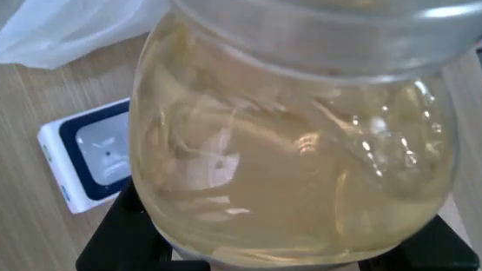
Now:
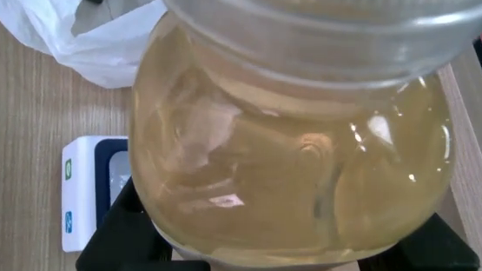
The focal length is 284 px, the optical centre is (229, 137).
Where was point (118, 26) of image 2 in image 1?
[28, 12]
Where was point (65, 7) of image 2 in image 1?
out of view
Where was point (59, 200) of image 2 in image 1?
[52, 177]
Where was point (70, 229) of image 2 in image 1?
[69, 198]
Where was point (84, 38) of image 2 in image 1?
[2, 36]
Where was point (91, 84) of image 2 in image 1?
[38, 69]
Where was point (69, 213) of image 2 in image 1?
[62, 186]
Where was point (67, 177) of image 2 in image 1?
[49, 159]
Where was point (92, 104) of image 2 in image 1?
[47, 88]
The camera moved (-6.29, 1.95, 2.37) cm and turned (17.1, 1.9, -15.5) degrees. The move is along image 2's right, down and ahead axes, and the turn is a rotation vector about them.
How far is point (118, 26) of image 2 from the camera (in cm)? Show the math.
Match in image 1: (28, 12)
Lens distortion: small
With the camera's turn undone = (28, 12) rotated by (-17.1, -1.9, 15.5) degrees = (62, 57)
Parallax in x = 62 - 118 = -56 px
Pixels from centre = 62 - 229 = -167 px
Depth = (focal length * move right - pixels from centre * move ahead) / parallax = (284 * (-6.29) - (-167) * 2.37) / (-56) = (-1786.36 - (-395.79)) / (-56) = -1390.57 / (-56) = 24.8 cm
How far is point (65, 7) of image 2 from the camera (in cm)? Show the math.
Match in image 1: out of view, so can't triangulate
Depth ~ 23.0 cm
